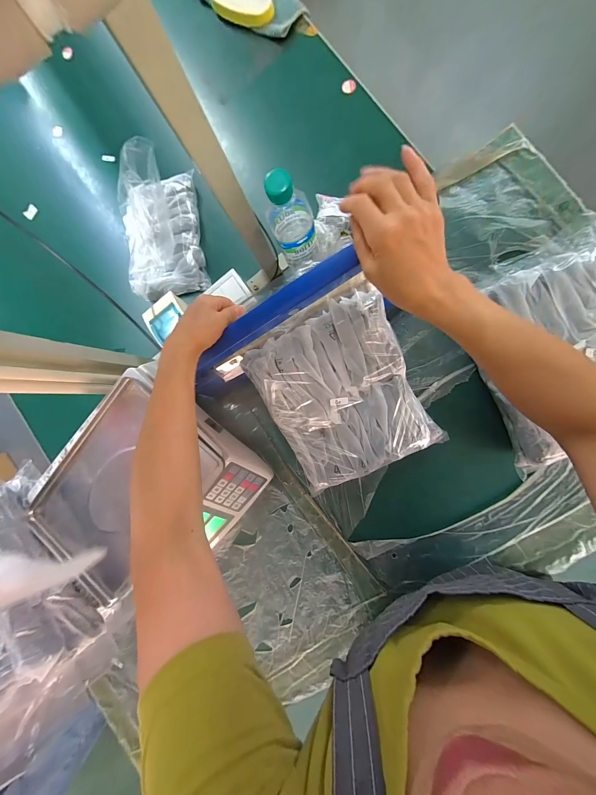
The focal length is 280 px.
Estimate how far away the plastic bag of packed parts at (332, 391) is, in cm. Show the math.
Edge pixels: (306, 318), (377, 470)
Actual size ≈ 23.8 cm
Apparent size = sqrt((377 - 306)^2 + (470 - 318)^2) = 168 px
Depth = focal length * actual size / apparent size = 280 * 23.8 / 168 = 39.7 cm
